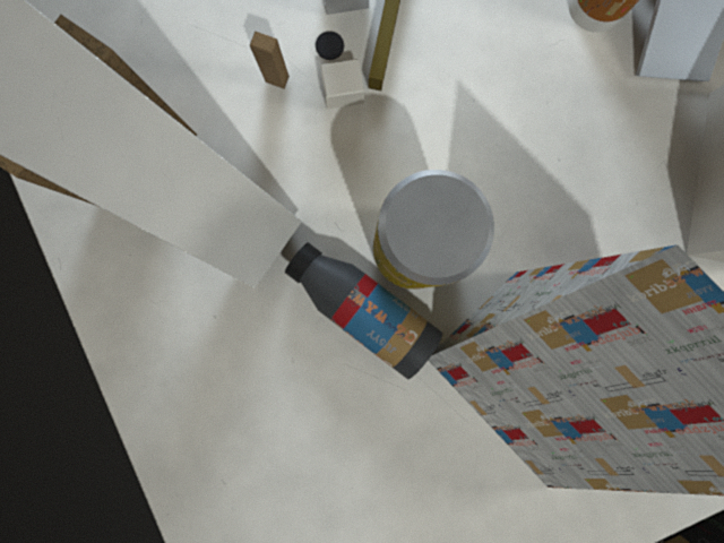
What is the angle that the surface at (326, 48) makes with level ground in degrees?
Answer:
0
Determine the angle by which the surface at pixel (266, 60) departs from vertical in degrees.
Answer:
0
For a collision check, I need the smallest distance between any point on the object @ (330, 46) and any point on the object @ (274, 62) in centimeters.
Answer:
3
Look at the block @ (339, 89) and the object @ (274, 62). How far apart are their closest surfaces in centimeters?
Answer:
3
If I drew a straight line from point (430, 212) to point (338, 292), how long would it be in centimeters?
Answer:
10
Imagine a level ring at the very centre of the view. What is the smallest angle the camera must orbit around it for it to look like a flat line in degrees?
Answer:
87
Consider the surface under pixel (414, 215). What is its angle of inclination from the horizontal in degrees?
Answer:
0
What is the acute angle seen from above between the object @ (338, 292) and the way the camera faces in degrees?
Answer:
54
